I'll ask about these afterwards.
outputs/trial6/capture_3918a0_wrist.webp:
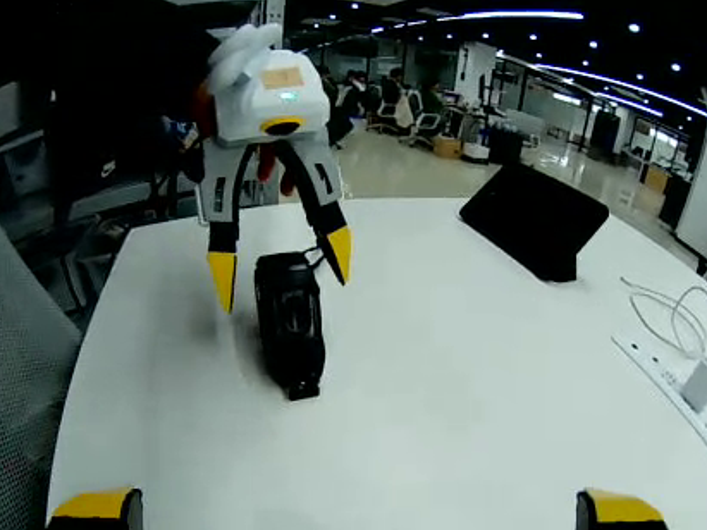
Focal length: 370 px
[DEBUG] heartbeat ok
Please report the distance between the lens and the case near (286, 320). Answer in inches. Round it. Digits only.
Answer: 10
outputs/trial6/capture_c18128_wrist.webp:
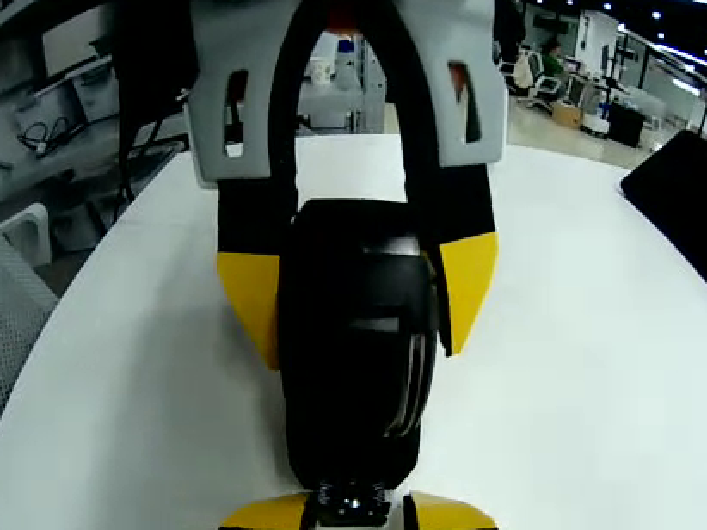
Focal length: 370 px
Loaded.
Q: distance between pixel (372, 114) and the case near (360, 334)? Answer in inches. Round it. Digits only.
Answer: 34
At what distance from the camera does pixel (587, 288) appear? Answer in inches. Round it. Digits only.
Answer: 8
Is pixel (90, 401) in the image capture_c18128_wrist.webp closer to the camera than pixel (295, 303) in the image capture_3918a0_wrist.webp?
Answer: yep
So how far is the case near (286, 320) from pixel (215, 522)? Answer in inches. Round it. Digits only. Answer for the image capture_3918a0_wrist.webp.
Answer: 6
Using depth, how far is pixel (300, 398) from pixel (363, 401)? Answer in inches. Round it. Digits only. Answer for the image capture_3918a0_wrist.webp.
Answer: 2
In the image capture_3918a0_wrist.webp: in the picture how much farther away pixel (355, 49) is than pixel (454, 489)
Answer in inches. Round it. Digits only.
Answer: 214
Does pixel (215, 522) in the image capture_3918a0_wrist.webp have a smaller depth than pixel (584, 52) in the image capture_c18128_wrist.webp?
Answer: yep
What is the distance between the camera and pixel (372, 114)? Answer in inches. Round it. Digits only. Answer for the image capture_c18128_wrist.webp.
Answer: 34
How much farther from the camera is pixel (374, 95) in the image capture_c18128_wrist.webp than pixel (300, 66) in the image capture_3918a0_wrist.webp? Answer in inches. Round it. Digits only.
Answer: 24
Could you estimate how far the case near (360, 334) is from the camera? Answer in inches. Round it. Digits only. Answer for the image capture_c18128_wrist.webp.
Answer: 3
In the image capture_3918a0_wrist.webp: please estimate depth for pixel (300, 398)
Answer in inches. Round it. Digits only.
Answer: 10
